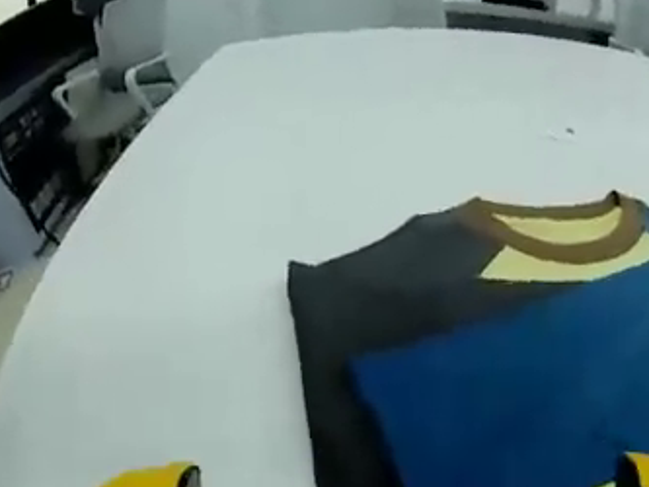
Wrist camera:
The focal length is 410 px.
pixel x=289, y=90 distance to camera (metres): 0.512
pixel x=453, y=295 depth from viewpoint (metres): 0.206
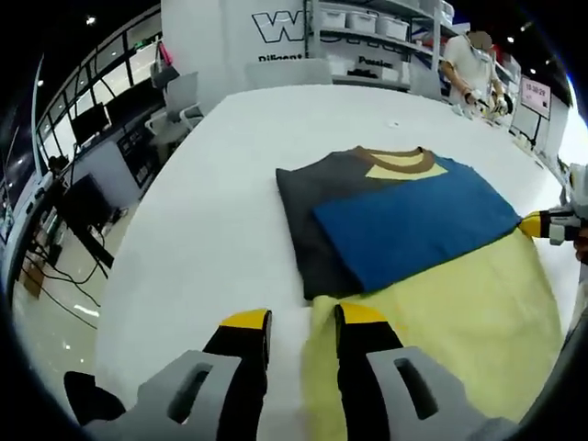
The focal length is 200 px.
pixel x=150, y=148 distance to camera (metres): 1.403
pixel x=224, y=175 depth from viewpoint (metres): 0.243
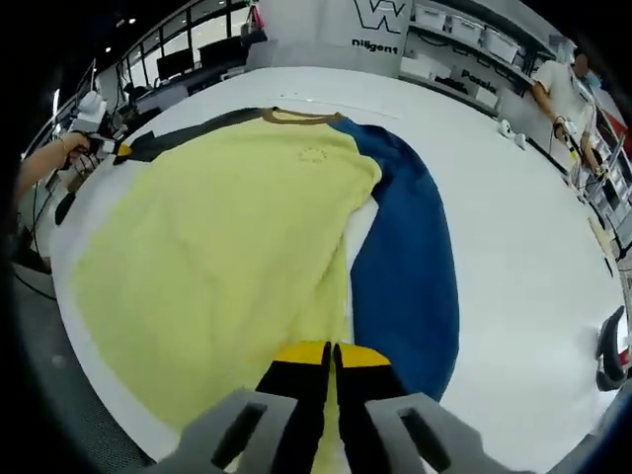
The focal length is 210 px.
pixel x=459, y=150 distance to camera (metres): 0.286
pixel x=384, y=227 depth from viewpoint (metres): 0.162
